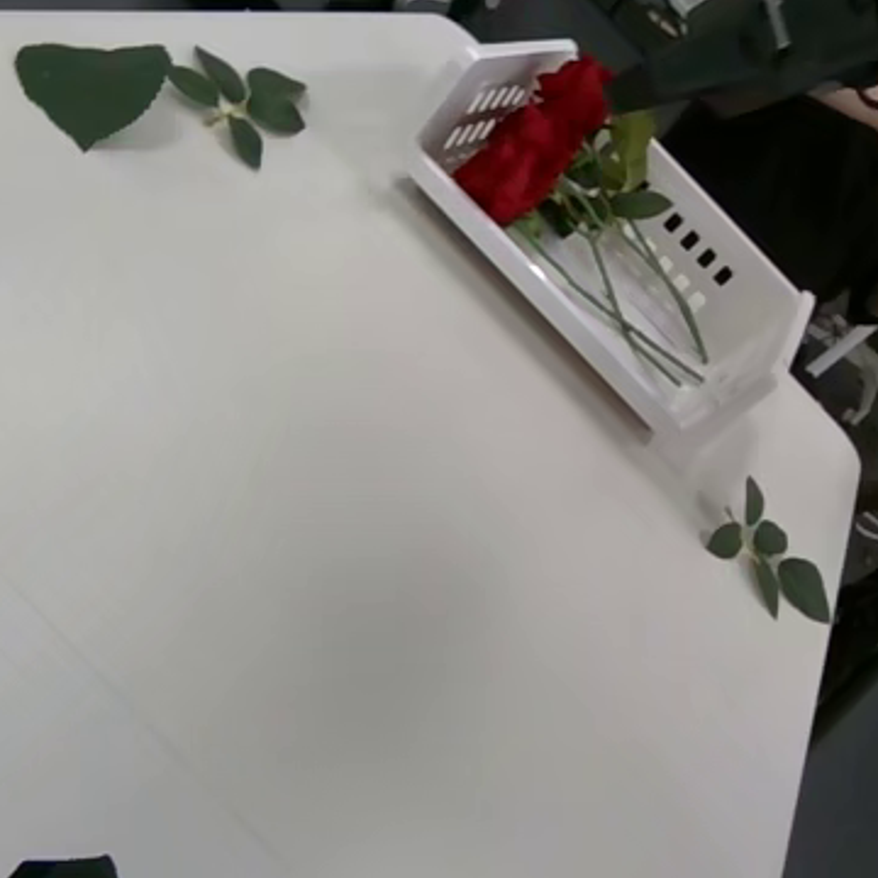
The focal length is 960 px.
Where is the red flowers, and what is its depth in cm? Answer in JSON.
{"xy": [532, 145], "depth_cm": 82.6}
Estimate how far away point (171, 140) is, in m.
0.63
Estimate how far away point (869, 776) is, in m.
2.17
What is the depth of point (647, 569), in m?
0.68
